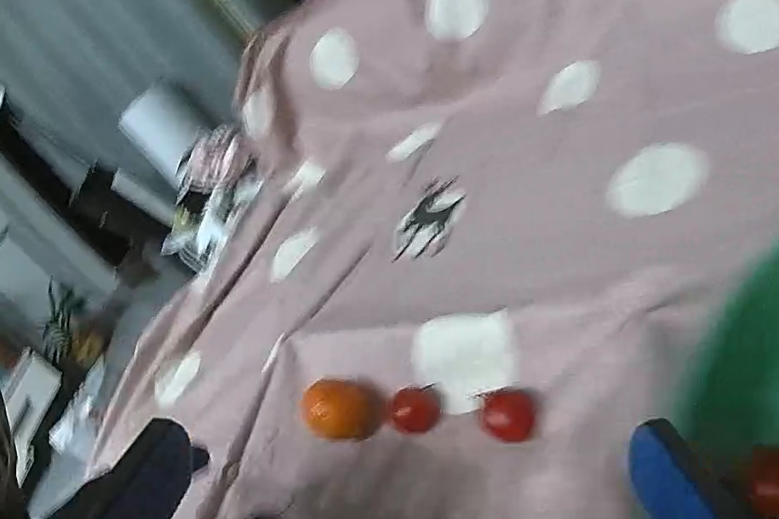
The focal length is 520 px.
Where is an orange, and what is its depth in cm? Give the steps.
Location: (338, 408)
Opposite edges: (301, 409), (377, 409)
Size in pixels = 377 - 301 = 76 px
Real size: about 4.8 cm
Depth = focal length * real size / size in pixels = 520 * 4.8 / 76 = 32.8 cm
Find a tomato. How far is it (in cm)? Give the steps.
Location: (414, 408)
Opposite edges: (387, 410), (440, 410)
Size in pixels = 440 - 387 = 53 px
Real size: about 3.1 cm
Depth = focal length * real size / size in pixels = 520 * 3.1 / 53 = 30.4 cm
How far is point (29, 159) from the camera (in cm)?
192.7
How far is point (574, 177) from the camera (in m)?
0.384
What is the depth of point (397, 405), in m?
0.302
